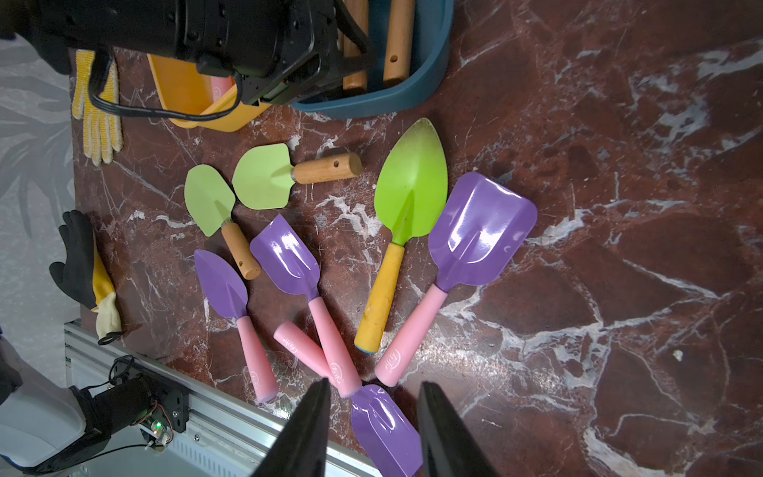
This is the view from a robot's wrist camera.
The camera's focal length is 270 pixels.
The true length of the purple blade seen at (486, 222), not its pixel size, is 0.10 metres.
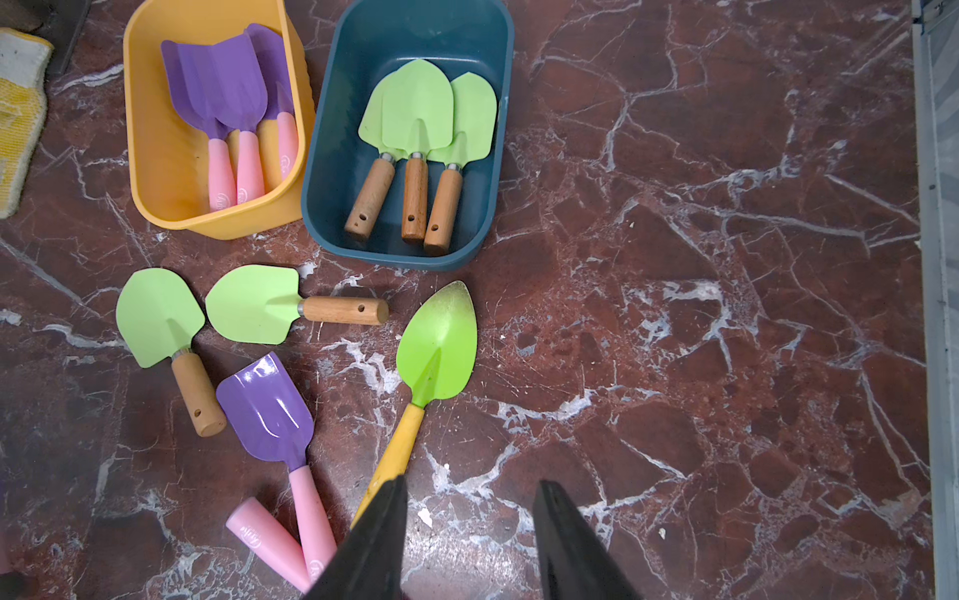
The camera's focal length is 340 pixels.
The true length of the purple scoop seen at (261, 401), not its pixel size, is 0.10 metres.
